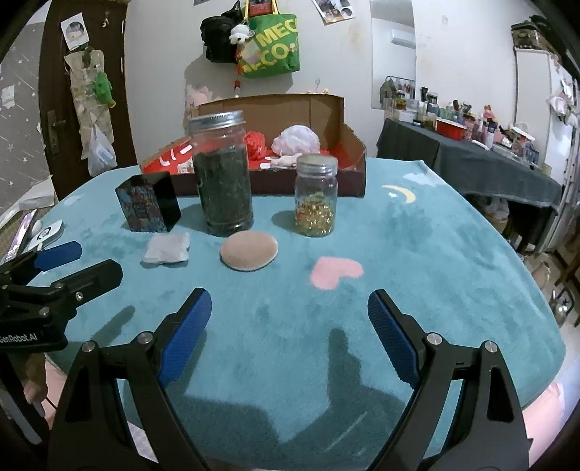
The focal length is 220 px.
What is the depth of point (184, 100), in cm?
119.9
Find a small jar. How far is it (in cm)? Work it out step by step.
Position in the image: (317, 187)
Endpoints: (294, 195), (337, 195)
Size in pixels = 337 - 294 = 43 px
Actual size ≈ 4.2 cm
Depth = focal length × actual size / size in pixels = 220 × 4.2 / 43 = 21.5 cm
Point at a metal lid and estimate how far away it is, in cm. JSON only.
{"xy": [232, 118], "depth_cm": 17.6}
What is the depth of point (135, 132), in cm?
132.7
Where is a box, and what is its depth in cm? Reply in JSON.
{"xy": [148, 198], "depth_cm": 21.7}
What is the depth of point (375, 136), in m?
1.248
